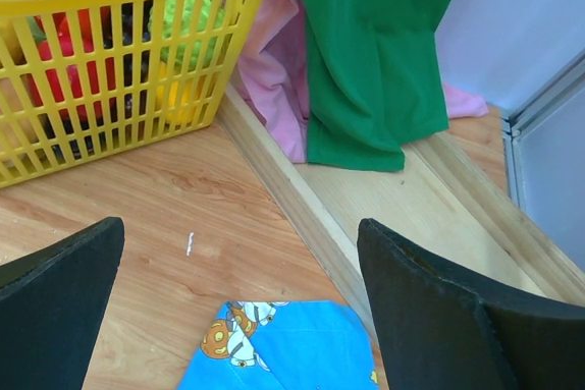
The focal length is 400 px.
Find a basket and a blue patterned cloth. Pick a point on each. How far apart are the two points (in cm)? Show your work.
Basket: pixel (151, 88), depth: about 36.7 cm
Blue patterned cloth: pixel (280, 363), depth: about 36.5 cm
Gap across the image: about 28.2 cm
Depth gap = 36.7 - 36.5 = 0.2 cm
Total distance = sqrt(gap across the image^2 + depth gap^2) = sqrt(28.2^2 + 0.2^2) = 28.2 cm
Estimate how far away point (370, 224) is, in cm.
13.9
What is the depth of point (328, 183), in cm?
48.7
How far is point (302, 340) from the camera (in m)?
0.380
